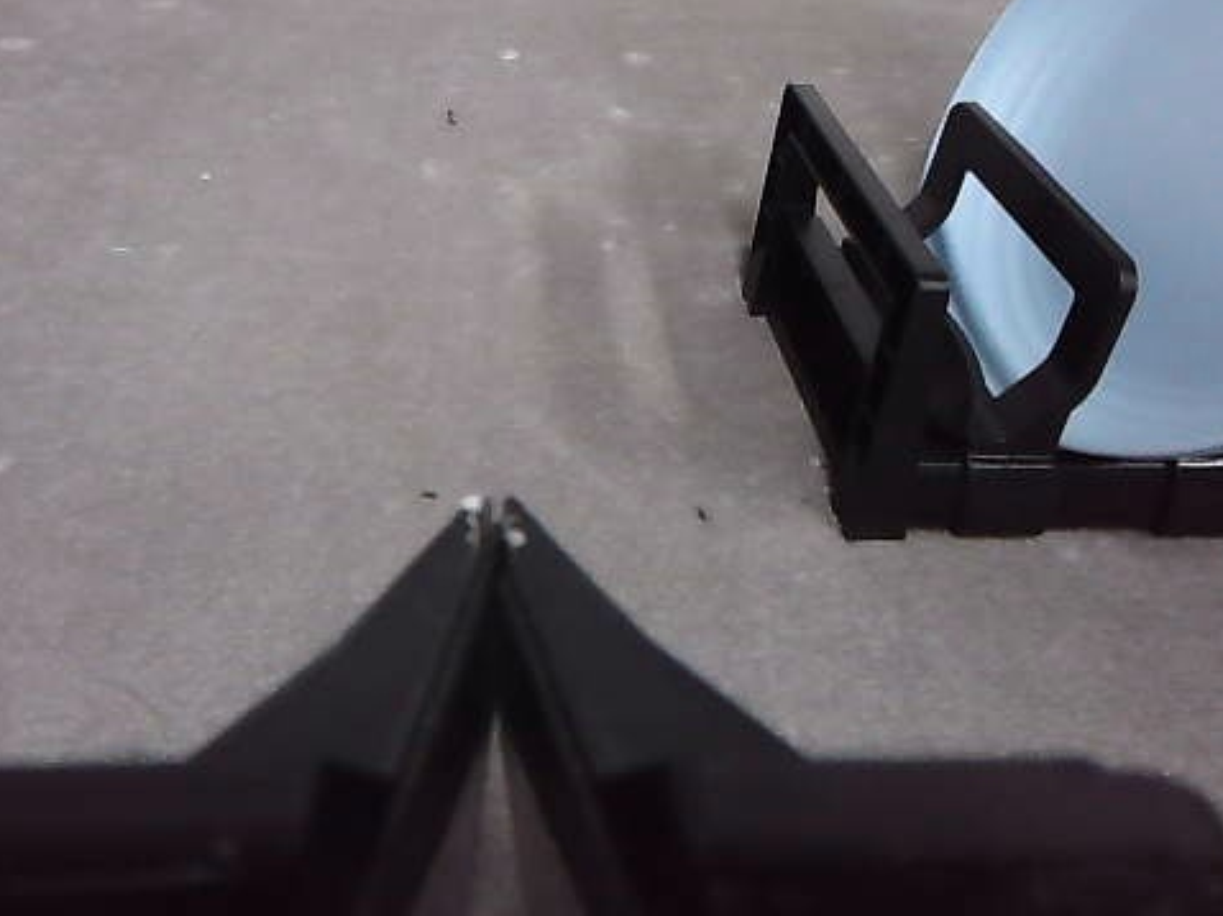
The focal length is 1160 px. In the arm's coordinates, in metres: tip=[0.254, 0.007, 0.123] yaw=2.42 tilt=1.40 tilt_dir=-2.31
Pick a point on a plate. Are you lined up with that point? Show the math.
Plate: pixel (1134, 65)
Spot straight below the gripper: below the picture
Error right in the picture ≈ 0.201 m
Error up in the picture ≈ 0.248 m
Picture right, in the arm's axes = (cos(yaw), sin(yaw)) = (cos(2.42), sin(2.42)) = (-0.751, 0.661)
Picture up, in the arm's axes = (-sin(yaw), cos(yaw)) = (-0.661, -0.751)
Move = error right × picture right + error up × picture up = 0.201 × (-0.751, 0.661) + 0.248 × (-0.661, -0.751) = (-0.315, -0.053) m
Target = tip + move = (0.254, 0.007) + (-0.315, -0.053) = (-0.061, -0.046) m
Length of the move = √((-0.315)² + (-0.053)²) = 0.319 m
Lined up (within 0.02 m)? 0.319 ≥ 0.02, so no
